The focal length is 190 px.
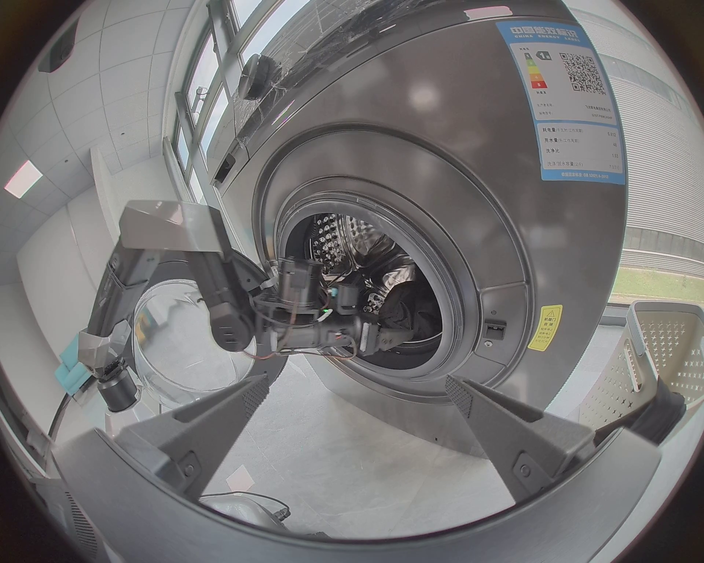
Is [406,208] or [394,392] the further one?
[394,392]

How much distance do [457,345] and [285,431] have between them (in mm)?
684

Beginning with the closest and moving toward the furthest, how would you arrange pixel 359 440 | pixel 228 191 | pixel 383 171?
pixel 383 171, pixel 228 191, pixel 359 440

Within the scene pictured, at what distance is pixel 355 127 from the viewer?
135 mm

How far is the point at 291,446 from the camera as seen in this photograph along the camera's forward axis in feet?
1.61

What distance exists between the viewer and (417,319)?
1.303ft

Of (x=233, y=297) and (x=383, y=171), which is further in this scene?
(x=233, y=297)

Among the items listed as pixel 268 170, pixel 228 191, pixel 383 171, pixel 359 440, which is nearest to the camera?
pixel 383 171

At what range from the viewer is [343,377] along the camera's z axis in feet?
1.53

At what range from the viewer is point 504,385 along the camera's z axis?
17.4 cm

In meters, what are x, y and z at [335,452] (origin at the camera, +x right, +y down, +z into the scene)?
(-0.051, 0.520, 0.455)

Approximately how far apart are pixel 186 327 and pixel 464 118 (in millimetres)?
522

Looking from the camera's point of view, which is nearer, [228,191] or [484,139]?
[484,139]

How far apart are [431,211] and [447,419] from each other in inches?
14.51

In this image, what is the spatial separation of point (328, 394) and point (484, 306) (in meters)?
0.68

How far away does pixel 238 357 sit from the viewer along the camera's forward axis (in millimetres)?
372

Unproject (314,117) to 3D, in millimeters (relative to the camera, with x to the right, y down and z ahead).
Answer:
(-37, -157, 146)

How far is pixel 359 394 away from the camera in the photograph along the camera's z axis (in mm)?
467

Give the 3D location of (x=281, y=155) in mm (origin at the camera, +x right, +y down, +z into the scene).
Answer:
(-87, -154, 201)

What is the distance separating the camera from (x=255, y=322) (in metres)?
0.23

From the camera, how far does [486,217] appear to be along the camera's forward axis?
0.12m

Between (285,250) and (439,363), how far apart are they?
0.29 meters

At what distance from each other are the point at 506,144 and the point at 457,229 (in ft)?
0.24
